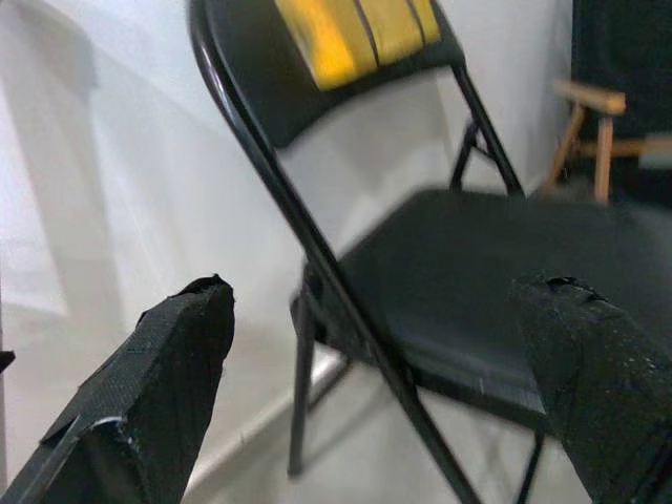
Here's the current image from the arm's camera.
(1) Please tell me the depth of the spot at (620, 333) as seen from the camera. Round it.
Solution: 3in
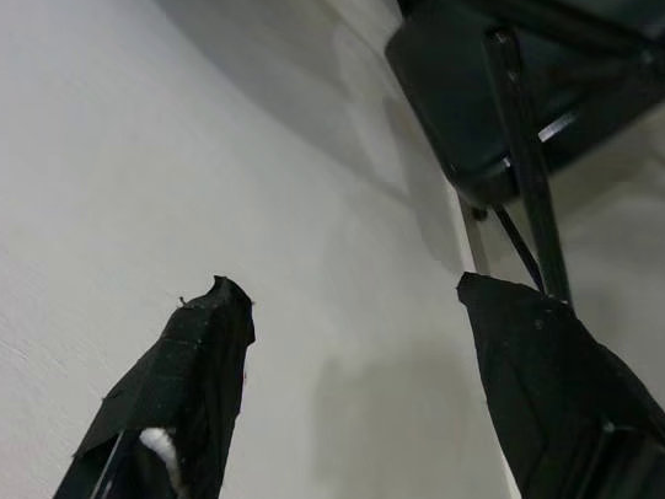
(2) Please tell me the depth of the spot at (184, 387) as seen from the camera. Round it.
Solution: 3in
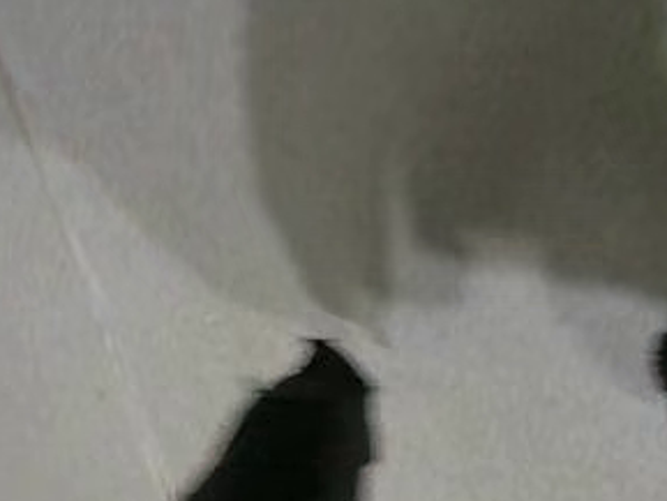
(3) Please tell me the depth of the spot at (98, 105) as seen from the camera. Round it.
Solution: 5in
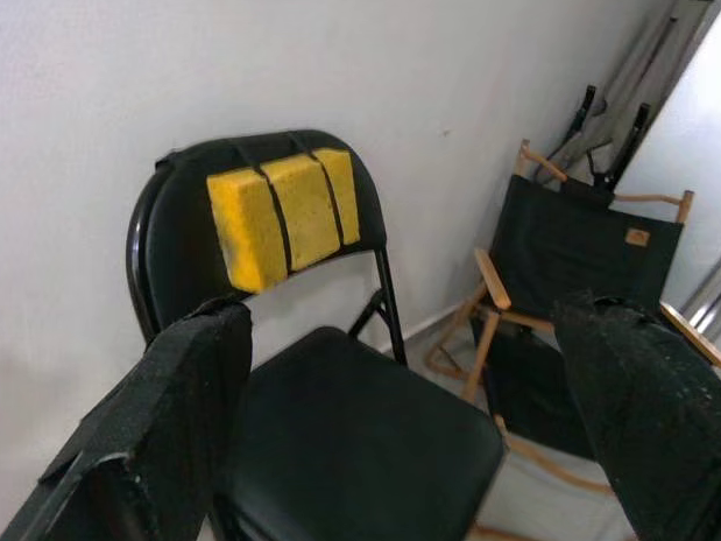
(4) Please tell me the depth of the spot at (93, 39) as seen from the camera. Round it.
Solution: 17in
